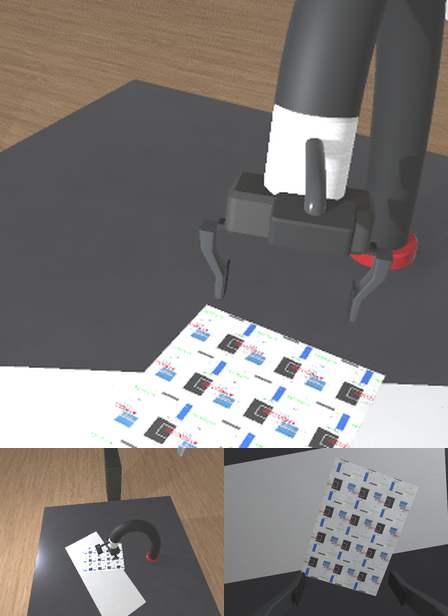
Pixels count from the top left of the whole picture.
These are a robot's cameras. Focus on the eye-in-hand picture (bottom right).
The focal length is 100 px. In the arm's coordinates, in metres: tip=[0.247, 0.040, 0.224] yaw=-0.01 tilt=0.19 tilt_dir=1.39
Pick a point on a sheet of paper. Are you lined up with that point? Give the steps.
Sheet of paper: at (357, 527)
Going straight down, the gripper lands at: (340, 549)
Offset right in the image ≈ 0.043 m
Offset up in the image ≈ 0.055 m
Image right, in the arm's axes = (cos(yaw), sin(yaw)) = (cos(-0.01), sin(-0.01)) = (1.000, -0.010)
Image up, in the arm's axes = (-sin(yaw), cos(yaw)) = (0.010, 1.000)
Move = offset right × image right + offset up × image up = 0.043 × (1.000, -0.010) + 0.055 × (0.010, 1.000) = (0.044, 0.055) m
New position = tip + move = (0.247, 0.040) + (0.044, 0.055) = (0.291, 0.095) m
Length of the move = √(0.044² + 0.055²) = 0.070 m
Lined up (within 0.02 m)? 0.070 ≥ 0.02, so no
